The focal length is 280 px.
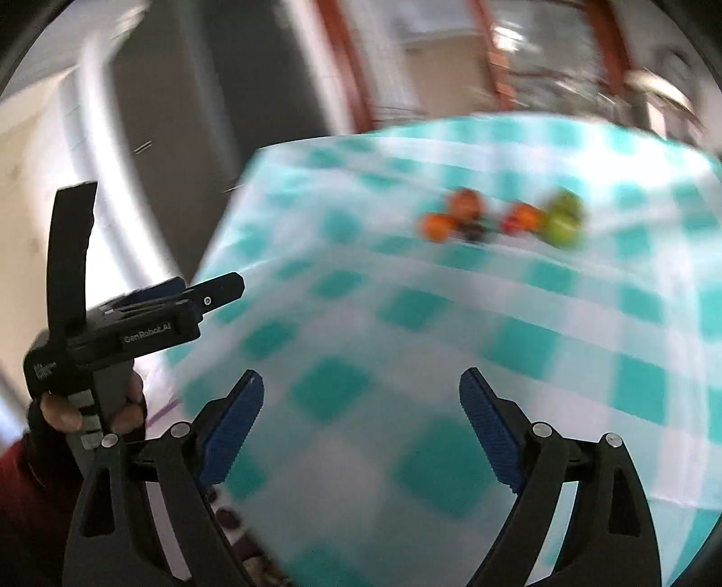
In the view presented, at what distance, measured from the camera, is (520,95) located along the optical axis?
95.5cm

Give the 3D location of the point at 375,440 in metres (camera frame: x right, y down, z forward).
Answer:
(0.010, 0.101, 0.180)

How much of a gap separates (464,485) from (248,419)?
0.133 m

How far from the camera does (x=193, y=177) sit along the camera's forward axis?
28.88 inches

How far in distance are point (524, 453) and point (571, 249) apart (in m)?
0.345

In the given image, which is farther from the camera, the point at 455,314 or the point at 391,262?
the point at 391,262

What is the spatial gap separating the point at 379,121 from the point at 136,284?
1.529 metres

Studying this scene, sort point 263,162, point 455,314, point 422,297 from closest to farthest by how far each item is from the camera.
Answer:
point 455,314 < point 422,297 < point 263,162

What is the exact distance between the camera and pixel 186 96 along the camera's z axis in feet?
1.921

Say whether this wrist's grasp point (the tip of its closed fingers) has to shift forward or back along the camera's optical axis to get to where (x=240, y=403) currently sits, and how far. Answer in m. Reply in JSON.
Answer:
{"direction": "back", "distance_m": 0.042}

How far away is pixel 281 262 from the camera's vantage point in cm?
46.2

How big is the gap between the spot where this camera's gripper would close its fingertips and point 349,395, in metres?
0.101

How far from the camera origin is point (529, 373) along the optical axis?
0.183m

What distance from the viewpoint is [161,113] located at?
0.624 meters

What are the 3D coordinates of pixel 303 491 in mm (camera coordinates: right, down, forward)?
(-41, 134, 158)

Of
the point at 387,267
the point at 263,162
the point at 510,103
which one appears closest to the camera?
the point at 387,267

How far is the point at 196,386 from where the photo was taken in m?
0.278

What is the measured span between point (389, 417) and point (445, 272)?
0.197 m

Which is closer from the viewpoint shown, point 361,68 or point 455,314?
point 455,314

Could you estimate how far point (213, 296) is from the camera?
0.171 meters

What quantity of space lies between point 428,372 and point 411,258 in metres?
0.197

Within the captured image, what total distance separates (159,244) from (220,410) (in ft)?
4.118

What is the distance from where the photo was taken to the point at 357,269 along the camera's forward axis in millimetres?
391

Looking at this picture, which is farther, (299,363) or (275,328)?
(275,328)

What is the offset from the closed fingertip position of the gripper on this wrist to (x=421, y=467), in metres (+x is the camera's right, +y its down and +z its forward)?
(0.038, 0.072, 0.025)

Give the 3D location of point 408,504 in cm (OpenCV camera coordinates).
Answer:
(2.9, 12.5, 13.5)

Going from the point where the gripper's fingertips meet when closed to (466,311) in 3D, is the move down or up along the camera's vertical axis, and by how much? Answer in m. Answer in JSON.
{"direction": "up", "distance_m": 0.025}
